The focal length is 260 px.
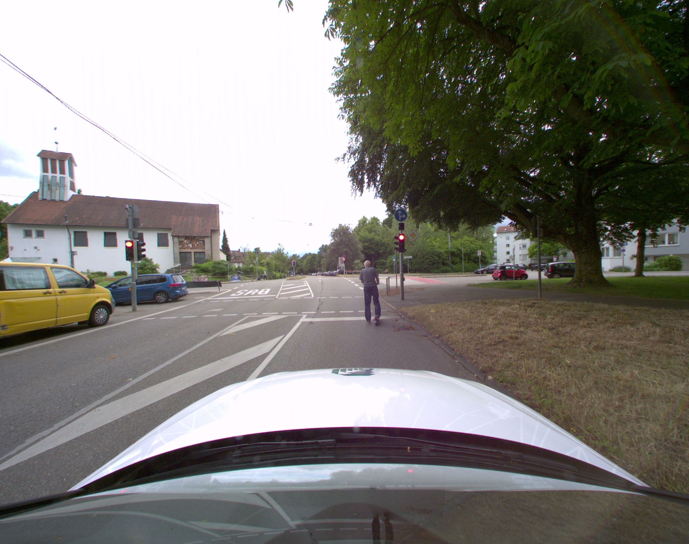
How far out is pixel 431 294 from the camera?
530 inches

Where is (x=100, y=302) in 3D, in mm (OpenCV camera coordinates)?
(-7761, 975, 8023)

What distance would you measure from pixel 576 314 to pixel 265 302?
457 inches

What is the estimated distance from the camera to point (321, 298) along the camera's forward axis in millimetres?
13646

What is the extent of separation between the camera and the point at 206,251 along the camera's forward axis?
140 ft

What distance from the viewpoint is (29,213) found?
36238 millimetres

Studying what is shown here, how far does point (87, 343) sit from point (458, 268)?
143ft

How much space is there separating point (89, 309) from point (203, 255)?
3973cm

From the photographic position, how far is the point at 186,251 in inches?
1655

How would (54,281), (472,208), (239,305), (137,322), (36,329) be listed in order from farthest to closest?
(472,208) → (239,305) → (137,322) → (54,281) → (36,329)

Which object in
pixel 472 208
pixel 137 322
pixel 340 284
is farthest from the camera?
pixel 340 284

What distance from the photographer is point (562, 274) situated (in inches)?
933

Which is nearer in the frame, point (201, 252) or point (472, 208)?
point (472, 208)

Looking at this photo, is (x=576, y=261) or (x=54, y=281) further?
(x=576, y=261)

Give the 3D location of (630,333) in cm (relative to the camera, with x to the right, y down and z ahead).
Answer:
(439, 97, 403)

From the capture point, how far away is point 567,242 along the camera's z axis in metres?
12.3

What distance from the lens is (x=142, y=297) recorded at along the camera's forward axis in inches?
537

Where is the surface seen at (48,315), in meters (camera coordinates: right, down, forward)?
(-7.56, 1.12, 6.48)

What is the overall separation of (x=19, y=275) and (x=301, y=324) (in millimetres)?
6676

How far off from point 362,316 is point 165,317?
7.03 m

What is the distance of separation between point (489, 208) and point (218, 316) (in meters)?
15.5

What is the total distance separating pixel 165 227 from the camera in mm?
41645

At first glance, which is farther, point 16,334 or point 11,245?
point 11,245
